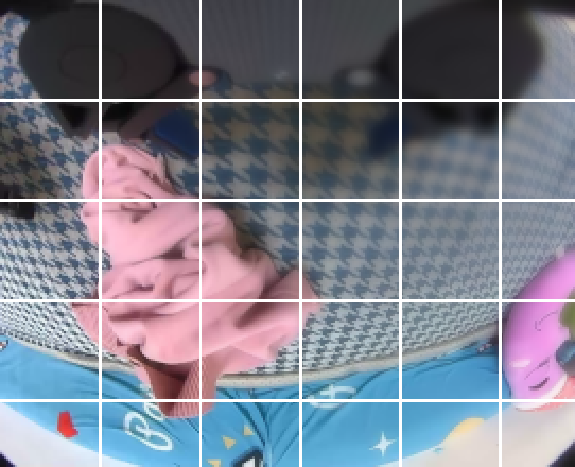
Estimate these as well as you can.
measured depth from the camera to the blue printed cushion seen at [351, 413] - 0.388 meters
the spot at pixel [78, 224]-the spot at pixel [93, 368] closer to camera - the spot at pixel [78, 224]
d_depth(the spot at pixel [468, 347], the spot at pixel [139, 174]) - 0.237 meters
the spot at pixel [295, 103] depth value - 0.211 meters
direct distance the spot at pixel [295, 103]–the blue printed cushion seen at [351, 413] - 0.504 meters
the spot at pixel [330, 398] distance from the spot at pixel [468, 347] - 0.341 meters
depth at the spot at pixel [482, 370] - 0.409 meters
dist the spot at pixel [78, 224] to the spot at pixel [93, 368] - 0.393 meters
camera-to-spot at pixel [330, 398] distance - 0.409 meters
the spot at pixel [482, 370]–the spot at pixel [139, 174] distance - 0.729 meters
